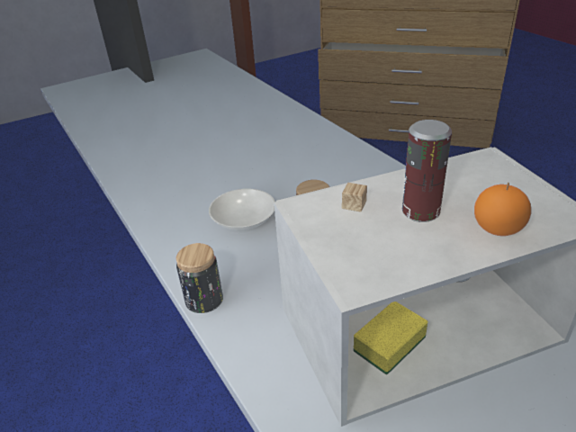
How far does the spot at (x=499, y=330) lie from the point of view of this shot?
Roughly 835mm from the viewpoint.

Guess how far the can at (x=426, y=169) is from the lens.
It's roughly 664mm from the lens.

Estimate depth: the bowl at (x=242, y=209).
About 1162mm.

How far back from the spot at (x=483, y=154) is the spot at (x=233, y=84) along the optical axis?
922mm.

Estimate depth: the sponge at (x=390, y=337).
It's about 788mm away.

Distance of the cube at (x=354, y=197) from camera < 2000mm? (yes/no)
yes

